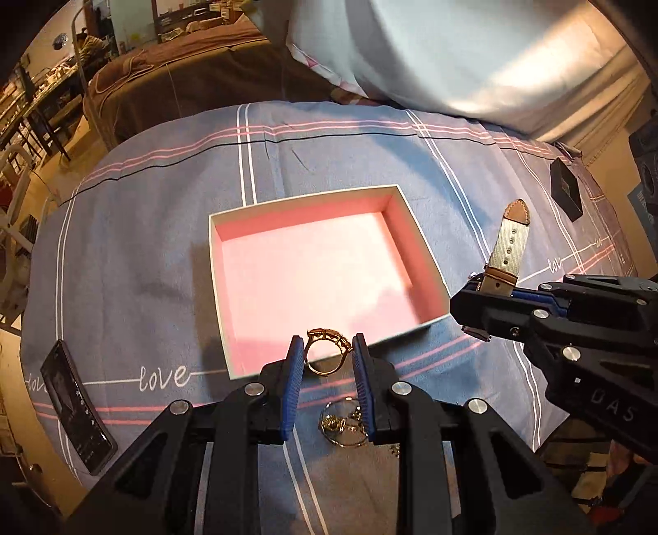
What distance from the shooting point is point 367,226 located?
28.6 centimetres

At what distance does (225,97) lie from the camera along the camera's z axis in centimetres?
75.0

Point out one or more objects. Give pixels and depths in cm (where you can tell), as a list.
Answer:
- gold ring [325,373]
- pillow [473,54]
- small black box [566,194]
- strap [508,247]: 10.2 cm
- dark phone [76,405]

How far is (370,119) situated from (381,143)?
2.51 inches

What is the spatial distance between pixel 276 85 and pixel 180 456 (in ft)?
3.759

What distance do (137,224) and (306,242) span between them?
0.713ft

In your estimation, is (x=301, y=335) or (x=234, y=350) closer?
(x=234, y=350)

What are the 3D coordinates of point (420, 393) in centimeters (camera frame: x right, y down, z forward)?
(3.1, 3.9, 7.5)

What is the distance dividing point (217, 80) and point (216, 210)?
2.755 ft

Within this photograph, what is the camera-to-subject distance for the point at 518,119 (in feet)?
1.309

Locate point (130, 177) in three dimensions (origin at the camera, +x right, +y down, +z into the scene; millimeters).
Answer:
(-288, -145, 261)

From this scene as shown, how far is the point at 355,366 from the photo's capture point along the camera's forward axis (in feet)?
0.338

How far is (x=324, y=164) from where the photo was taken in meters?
0.311

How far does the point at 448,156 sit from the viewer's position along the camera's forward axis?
1.197 ft

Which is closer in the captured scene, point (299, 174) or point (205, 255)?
point (205, 255)

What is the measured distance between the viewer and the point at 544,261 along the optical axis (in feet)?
1.063

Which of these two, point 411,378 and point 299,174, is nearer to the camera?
point 411,378

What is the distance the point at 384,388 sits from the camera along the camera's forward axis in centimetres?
8.2
